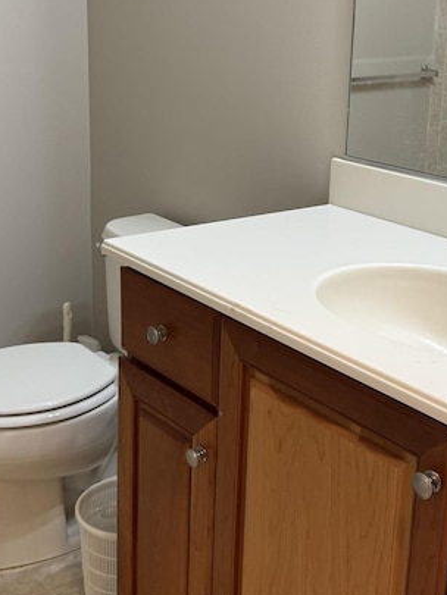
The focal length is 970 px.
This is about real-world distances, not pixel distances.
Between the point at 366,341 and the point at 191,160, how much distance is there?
1.22 metres

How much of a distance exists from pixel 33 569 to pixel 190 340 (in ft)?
3.16

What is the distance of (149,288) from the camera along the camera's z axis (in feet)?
5.22

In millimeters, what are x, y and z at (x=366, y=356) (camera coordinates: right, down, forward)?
(178, 72, 1197)

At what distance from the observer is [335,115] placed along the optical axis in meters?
1.97

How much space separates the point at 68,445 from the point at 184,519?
525 millimetres

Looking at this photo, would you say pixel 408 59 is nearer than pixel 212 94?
Yes

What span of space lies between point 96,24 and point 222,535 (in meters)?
1.62

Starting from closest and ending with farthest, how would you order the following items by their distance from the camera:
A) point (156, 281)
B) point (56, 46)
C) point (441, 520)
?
point (441, 520)
point (156, 281)
point (56, 46)

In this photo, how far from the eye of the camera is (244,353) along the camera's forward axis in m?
1.40

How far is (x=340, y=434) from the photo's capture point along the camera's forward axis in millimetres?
1261

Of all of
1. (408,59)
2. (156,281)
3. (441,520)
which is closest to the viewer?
(441,520)

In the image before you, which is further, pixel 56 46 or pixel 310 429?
pixel 56 46

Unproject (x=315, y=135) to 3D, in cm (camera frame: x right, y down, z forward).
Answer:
(19, -34, 201)

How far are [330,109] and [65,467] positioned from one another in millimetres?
944

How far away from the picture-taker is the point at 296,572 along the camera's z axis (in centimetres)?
138

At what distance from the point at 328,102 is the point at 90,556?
3.42 ft

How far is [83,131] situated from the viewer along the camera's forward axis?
2753 mm

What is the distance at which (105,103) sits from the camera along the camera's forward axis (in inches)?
105

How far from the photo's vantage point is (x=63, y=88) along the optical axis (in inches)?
106

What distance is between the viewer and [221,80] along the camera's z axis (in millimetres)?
2216

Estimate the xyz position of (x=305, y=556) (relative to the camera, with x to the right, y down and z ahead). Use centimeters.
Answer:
(11, 36, 136)

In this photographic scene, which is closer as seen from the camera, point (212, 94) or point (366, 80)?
point (366, 80)
